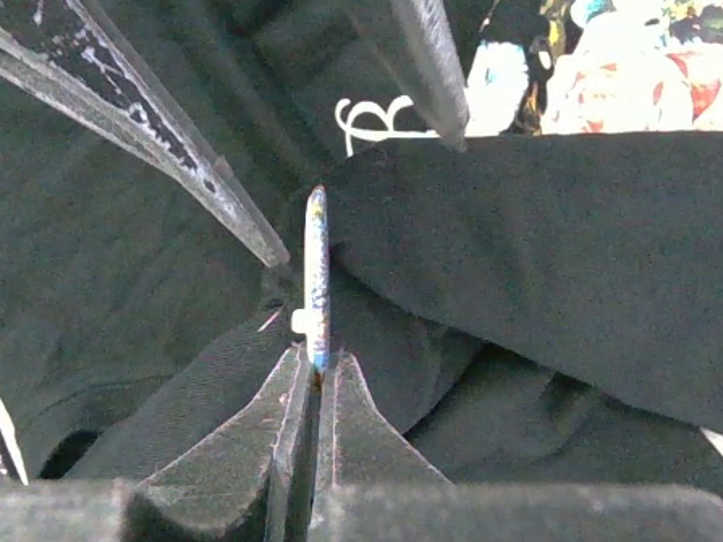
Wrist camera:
3D dist the surface at (154, 351) to the surface at (257, 416) ... 8 inches.
the surface at (314, 355) camera depth ... 5 inches.
the surface at (689, 455) z-depth ... 10 inches.
the surface at (257, 416) range from camera ... 4 inches.
depth to the surface at (689, 44) ... 11 inches.
camera-nearest of the surface at (10, 224) and the surface at (434, 4) ... The surface at (434, 4).
lens-to-surface at (154, 351) distance ... 12 inches.
